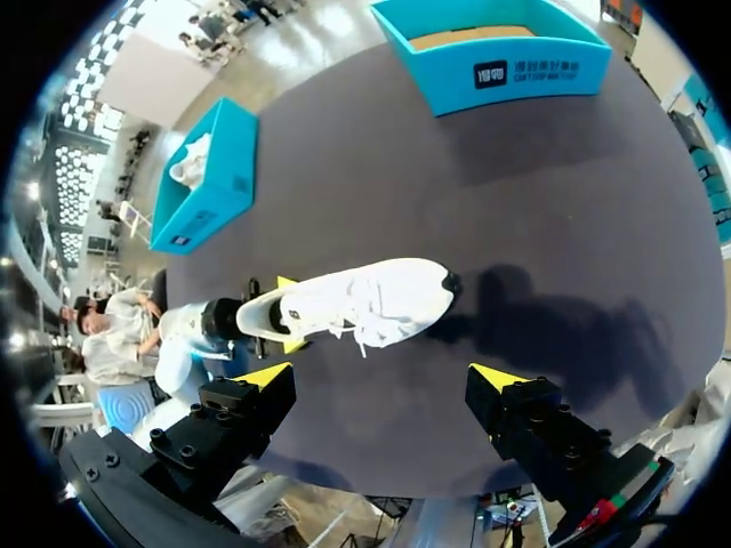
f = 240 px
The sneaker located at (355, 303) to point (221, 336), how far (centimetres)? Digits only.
22.9
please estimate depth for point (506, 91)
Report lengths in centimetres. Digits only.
26.0
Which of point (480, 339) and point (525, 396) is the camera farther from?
point (480, 339)
